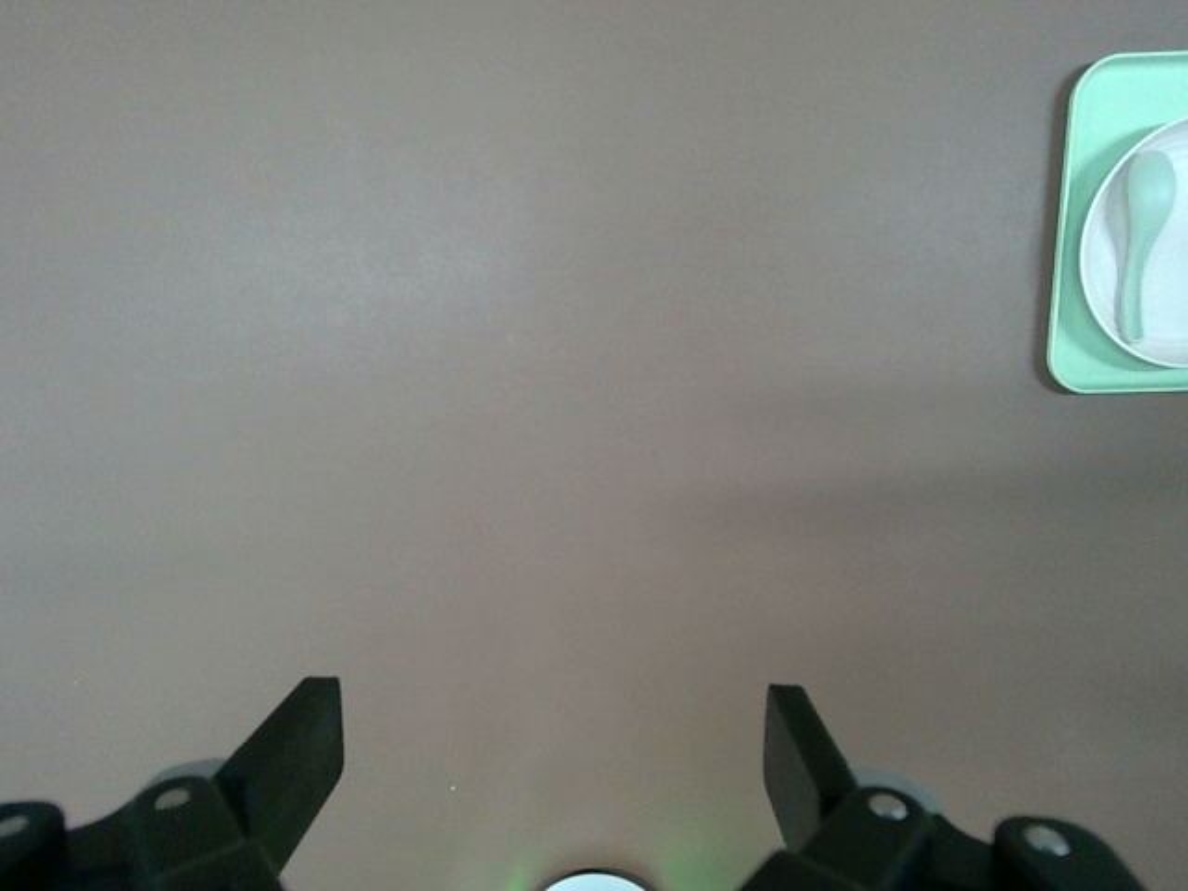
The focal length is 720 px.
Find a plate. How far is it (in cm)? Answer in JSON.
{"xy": [1103, 240], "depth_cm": 58.6}
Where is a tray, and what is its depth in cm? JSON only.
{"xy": [1133, 93], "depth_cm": 56.9}
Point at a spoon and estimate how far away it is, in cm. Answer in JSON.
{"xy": [1153, 175], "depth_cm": 57.4}
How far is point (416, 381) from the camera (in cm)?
62.1
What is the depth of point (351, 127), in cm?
58.7
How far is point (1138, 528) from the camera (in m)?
0.63
